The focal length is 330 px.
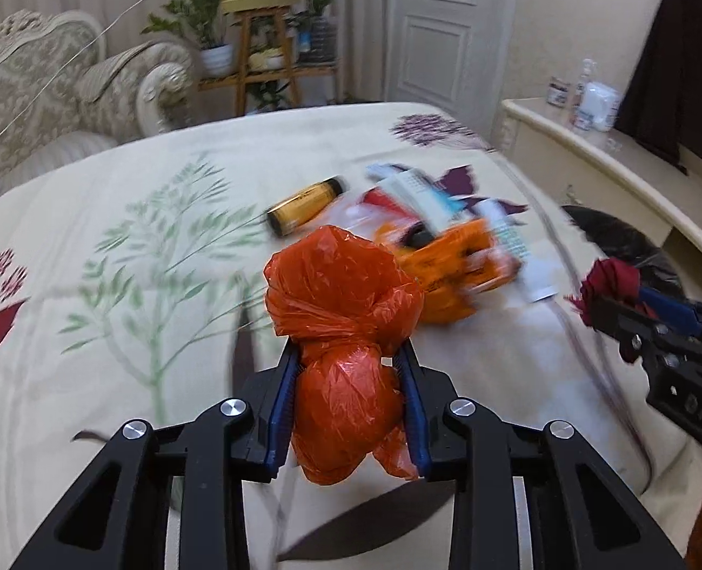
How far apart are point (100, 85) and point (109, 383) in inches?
46.29

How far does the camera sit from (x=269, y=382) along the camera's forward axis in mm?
88

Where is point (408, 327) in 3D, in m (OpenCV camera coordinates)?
(0.019, 0.014, 0.106)

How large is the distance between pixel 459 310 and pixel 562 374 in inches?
3.15

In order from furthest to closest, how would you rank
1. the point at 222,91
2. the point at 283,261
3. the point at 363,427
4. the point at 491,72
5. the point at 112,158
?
the point at 222,91, the point at 491,72, the point at 112,158, the point at 283,261, the point at 363,427

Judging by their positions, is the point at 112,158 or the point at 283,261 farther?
the point at 112,158

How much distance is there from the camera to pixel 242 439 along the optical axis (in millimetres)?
69

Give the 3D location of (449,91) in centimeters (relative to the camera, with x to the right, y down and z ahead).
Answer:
(56.5, -109.1, 160.9)

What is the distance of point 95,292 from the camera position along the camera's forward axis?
0.196 meters

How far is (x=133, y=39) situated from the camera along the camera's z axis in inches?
41.73

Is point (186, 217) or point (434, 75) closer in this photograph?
point (186, 217)

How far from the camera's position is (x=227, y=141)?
35.3 centimetres

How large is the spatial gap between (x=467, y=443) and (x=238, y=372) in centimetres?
13.5

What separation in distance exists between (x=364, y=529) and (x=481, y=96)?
185.3cm

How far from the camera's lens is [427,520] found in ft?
0.394

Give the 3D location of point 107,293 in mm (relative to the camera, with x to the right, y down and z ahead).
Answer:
(-177, 9, 196)

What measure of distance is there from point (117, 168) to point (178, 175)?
0.114 metres

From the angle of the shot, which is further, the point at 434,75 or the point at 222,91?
the point at 434,75

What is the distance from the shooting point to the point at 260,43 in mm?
1070

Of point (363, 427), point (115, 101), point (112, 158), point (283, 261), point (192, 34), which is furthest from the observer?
point (192, 34)

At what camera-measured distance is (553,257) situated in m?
0.228

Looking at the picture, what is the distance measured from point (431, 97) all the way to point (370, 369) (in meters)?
2.070

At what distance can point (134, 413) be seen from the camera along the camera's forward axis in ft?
0.473
